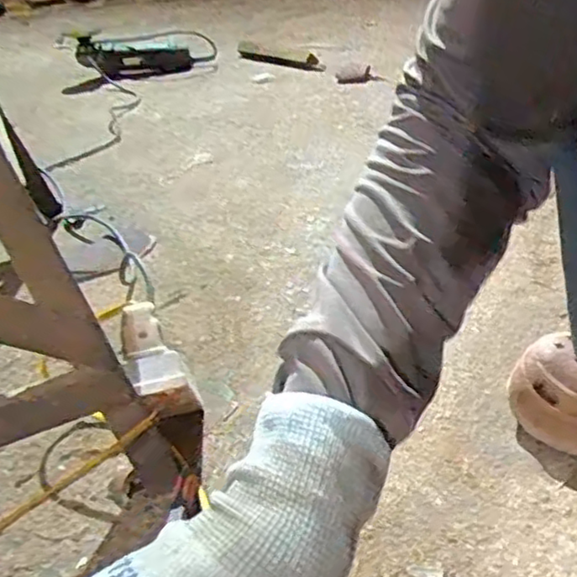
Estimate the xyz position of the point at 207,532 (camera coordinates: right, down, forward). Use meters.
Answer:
(-0.025, 0.078, 0.213)

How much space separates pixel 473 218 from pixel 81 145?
3.816ft

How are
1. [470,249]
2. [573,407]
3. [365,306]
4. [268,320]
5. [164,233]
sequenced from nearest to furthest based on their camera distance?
[365,306] → [470,249] → [573,407] → [268,320] → [164,233]

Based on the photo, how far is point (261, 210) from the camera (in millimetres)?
1057

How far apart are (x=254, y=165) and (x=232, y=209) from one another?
0.194 m

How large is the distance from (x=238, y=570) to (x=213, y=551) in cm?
1.1

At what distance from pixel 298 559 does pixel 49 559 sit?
1.237ft

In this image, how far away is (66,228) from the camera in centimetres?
104.5

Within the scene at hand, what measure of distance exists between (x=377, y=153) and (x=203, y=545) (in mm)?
193

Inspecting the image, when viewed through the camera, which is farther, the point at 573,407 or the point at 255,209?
the point at 255,209

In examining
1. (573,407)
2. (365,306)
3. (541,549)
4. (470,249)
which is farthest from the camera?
(573,407)

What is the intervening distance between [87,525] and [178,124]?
1031 millimetres

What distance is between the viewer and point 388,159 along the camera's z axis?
1.014ft

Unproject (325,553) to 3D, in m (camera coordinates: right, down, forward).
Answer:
(0.012, 0.083, 0.204)

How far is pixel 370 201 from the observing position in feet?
0.974

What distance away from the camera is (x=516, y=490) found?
49.2 cm

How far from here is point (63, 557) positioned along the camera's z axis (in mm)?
511

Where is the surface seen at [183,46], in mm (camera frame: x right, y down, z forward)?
(-262, -633, 1935)

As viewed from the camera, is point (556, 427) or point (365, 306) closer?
point (365, 306)

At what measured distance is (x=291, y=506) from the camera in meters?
0.210

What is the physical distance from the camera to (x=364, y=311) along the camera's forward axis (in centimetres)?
26.3

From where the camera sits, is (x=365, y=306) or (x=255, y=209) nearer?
(x=365, y=306)

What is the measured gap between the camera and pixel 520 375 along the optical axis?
538 millimetres
